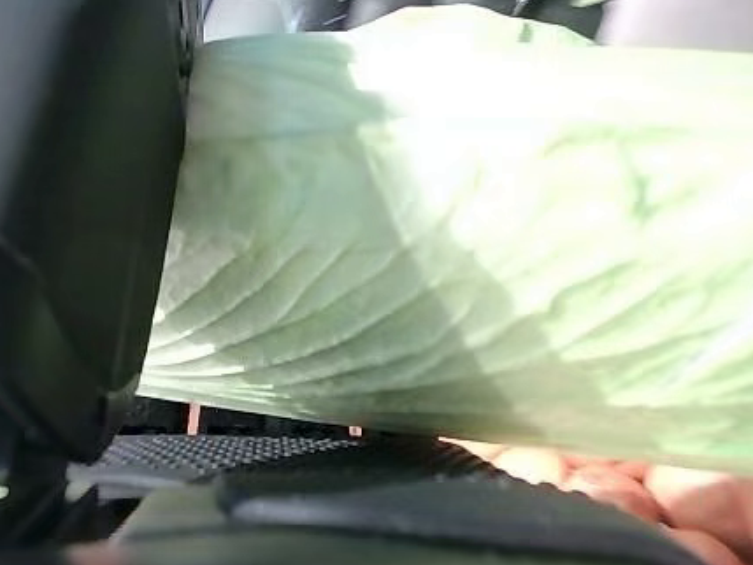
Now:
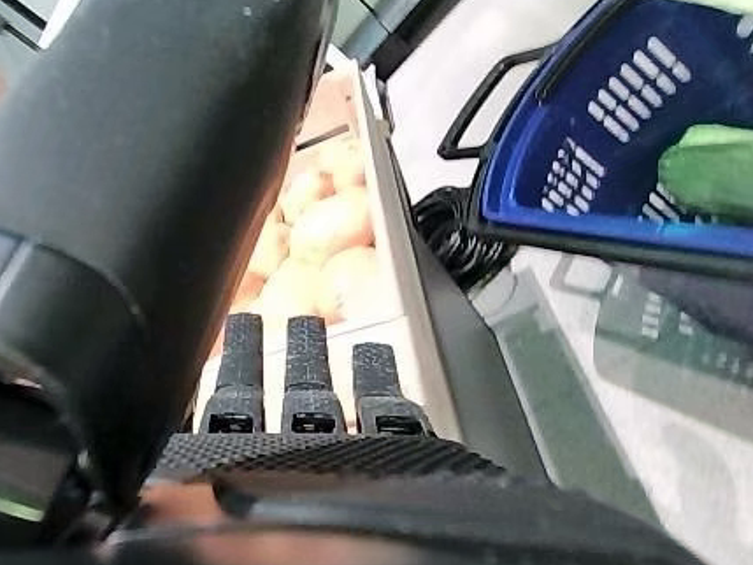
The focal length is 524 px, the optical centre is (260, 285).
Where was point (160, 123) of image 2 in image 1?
moved
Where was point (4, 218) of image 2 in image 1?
moved
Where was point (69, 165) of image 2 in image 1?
moved
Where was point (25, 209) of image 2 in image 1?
moved
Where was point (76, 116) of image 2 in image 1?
moved
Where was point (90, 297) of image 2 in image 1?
on the gripper
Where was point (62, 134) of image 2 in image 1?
moved
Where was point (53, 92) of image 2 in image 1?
moved
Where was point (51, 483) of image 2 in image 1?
on the gripper
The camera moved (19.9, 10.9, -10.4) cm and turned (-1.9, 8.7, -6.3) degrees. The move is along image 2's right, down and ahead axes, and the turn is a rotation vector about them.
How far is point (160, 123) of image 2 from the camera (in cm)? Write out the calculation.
In image 1: it moved, so can't triangulate
Depth by eye ≈ 6.2 cm
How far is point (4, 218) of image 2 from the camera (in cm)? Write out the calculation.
In image 1: it moved, so can't triangulate
Depth by eye ≈ 5.2 cm
